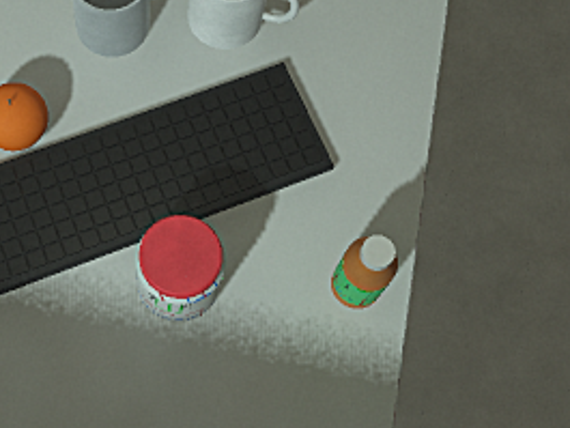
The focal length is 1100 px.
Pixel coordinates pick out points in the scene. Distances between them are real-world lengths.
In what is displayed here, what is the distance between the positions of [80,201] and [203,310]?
16.8 centimetres

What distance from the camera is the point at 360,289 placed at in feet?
3.48

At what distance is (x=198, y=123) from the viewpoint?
3.778 ft

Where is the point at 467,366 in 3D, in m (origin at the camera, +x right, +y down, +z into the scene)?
(0.317, 0.266, 2.001)

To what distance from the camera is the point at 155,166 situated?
3.716 feet

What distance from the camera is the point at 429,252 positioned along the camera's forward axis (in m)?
2.06

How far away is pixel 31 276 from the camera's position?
1.08 metres

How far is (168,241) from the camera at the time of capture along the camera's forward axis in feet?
3.36

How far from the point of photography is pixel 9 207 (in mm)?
1098

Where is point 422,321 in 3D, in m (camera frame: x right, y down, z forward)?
(0.242, 0.190, 2.017)

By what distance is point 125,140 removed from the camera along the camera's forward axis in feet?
3.73

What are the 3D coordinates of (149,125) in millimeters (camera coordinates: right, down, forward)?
(-142, -92, 1144)

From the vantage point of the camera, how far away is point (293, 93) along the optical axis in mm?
1179
